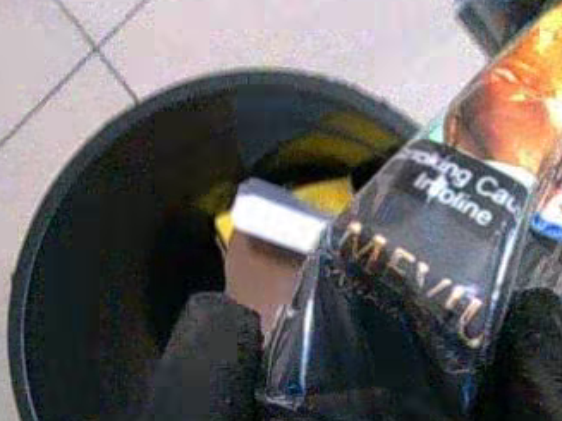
[request] Compared with pixel (134, 208), is pixel (397, 7) closer to the camera? Answer yes or no.
[reply] no
[request] Answer this for the image: pixel (262, 158) closer to the camera than pixel (181, 112)? Answer yes or no.
[reply] no
[request] So how far away from us is pixel (502, 396) in this picture? I need it in cm. Just the number.
[reply] 8.3
